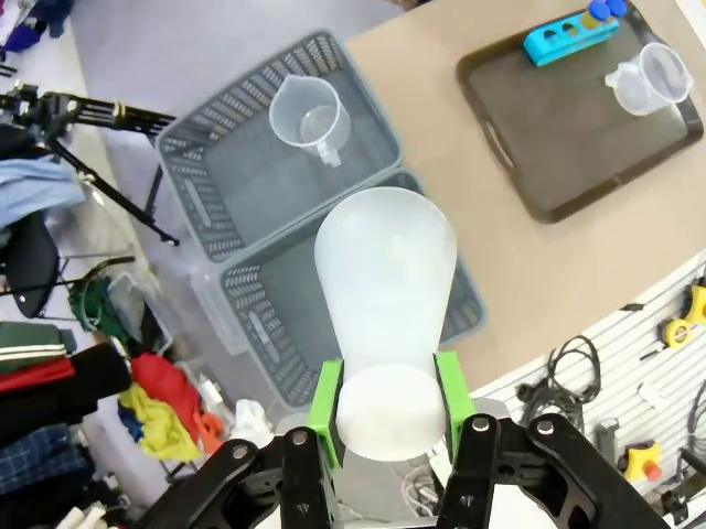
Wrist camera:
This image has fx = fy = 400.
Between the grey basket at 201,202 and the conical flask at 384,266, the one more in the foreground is the conical flask.
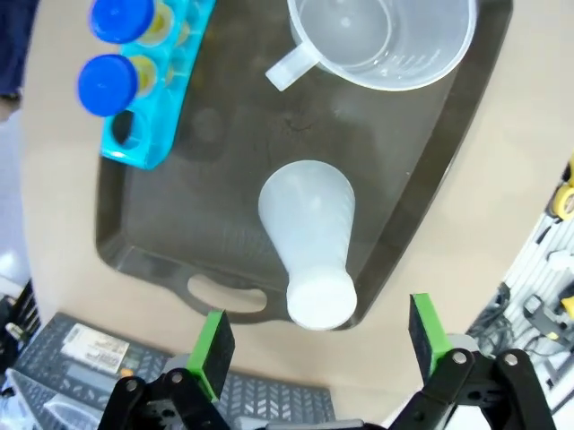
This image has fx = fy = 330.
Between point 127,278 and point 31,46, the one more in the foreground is point 31,46.
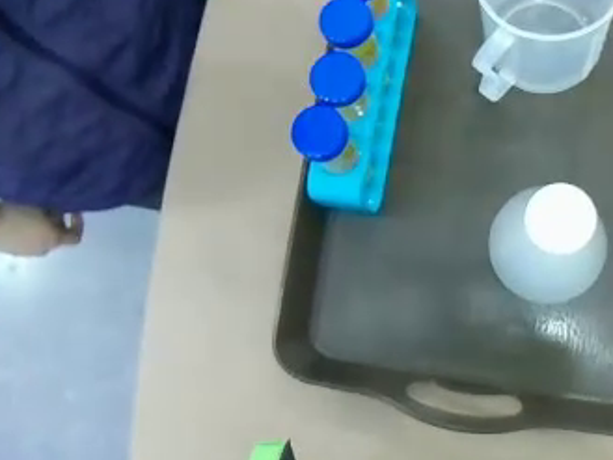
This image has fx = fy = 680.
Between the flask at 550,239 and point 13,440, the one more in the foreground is the flask at 550,239.
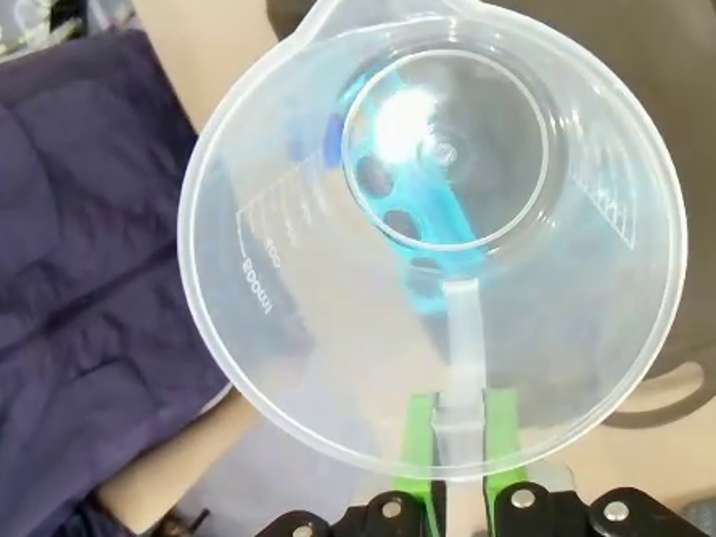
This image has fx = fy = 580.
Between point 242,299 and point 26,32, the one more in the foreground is point 242,299.
